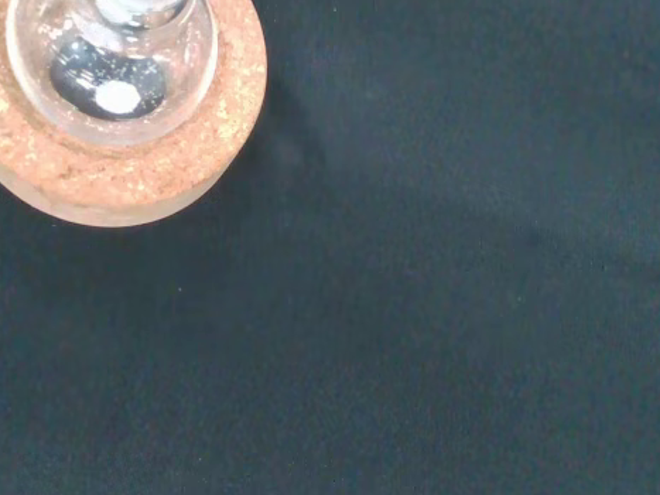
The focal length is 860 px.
The distance from point (x=476, y=386) to the flask seen at (x=118, y=61) is 13.9 cm.
Point (x=180, y=266) is at a depth of 23.7 cm.
In this image, the depth of the flask seen at (x=118, y=61) is roughly 19.5 cm.
Weighing point (x=127, y=415) against point (x=657, y=331) for camera distance, the nearer is point (x=127, y=415).
